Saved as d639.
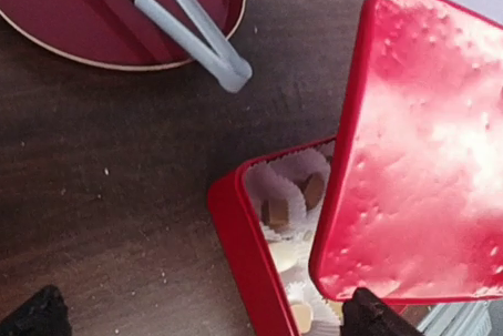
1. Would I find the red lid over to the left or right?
right
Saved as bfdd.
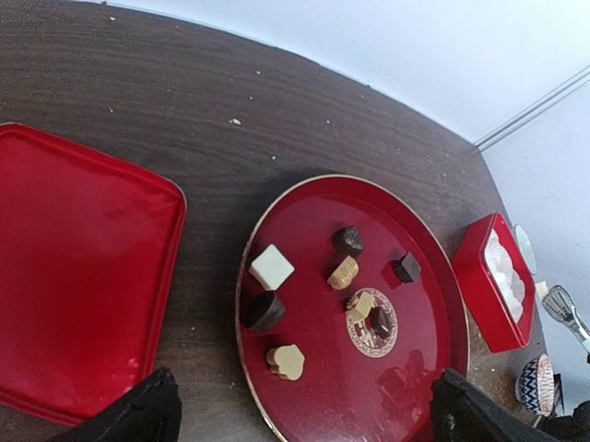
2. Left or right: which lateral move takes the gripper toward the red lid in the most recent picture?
left
